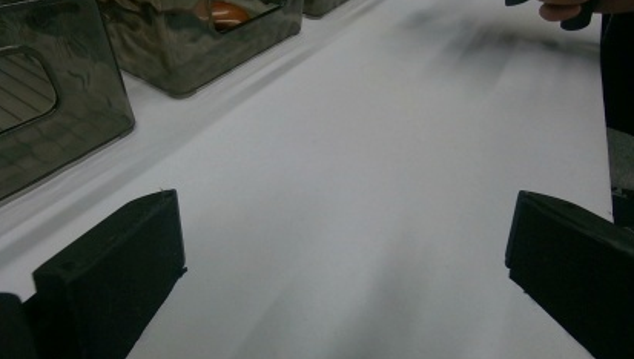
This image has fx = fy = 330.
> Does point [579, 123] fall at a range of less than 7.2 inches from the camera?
Nope
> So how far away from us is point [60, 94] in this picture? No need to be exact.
Around 6 inches
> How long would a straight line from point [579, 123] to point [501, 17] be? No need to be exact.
Around 8 inches
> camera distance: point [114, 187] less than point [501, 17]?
Yep
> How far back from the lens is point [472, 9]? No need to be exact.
Around 16 inches
